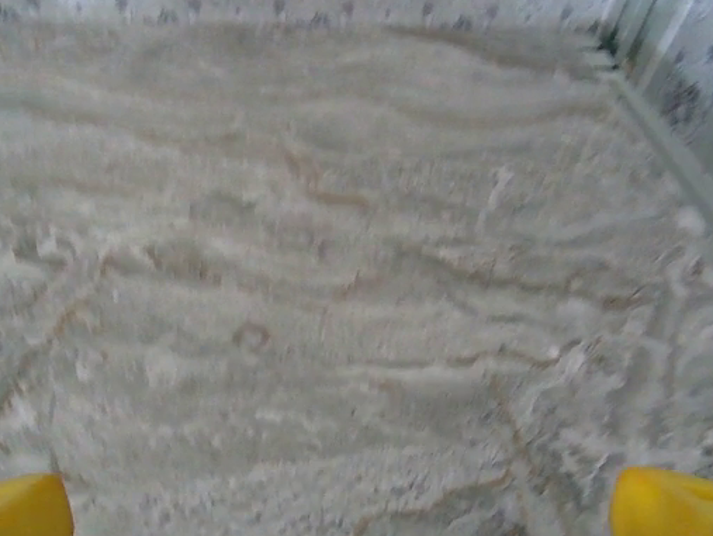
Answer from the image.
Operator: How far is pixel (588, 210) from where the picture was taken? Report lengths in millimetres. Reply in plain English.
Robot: The camera sees pixel (588, 210) at a depth of 290 millimetres.
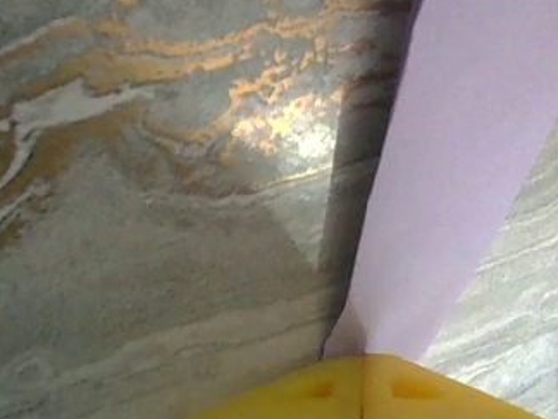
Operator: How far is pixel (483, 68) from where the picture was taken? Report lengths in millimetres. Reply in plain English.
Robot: The camera sees pixel (483, 68) at a depth of 80 millimetres.
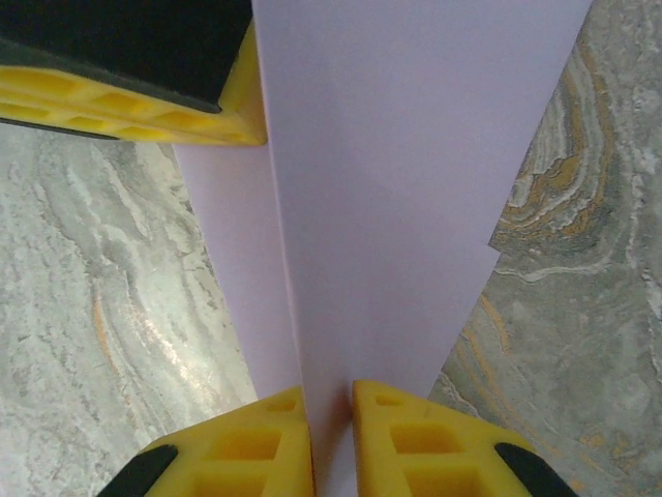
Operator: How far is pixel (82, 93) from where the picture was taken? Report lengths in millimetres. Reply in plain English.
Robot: The camera sees pixel (82, 93) at a depth of 64 millimetres.
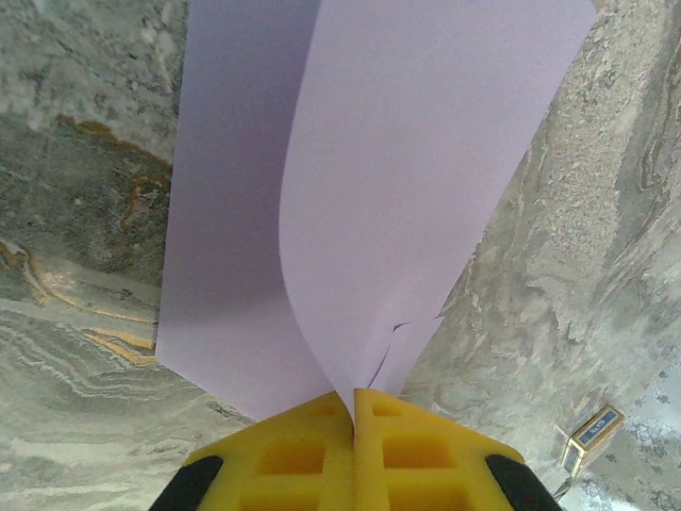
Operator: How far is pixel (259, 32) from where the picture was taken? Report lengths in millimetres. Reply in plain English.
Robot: The camera sees pixel (259, 32) at a depth of 72 millimetres.
